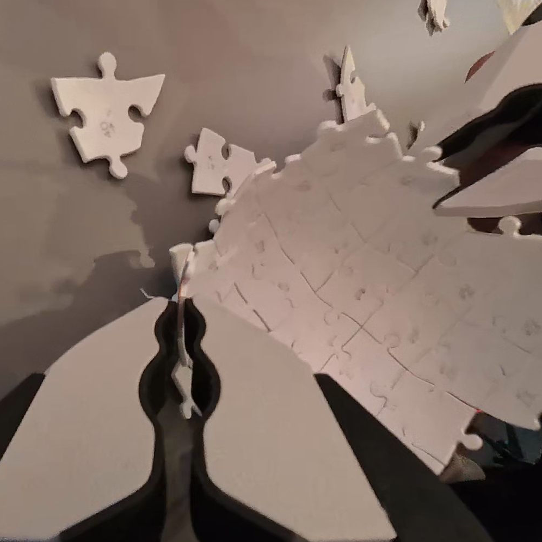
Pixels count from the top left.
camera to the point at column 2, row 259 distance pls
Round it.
Maybe 0.11 m.
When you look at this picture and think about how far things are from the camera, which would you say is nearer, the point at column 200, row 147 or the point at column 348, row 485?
The point at column 348, row 485 sits closer.
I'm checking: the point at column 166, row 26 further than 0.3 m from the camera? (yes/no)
No
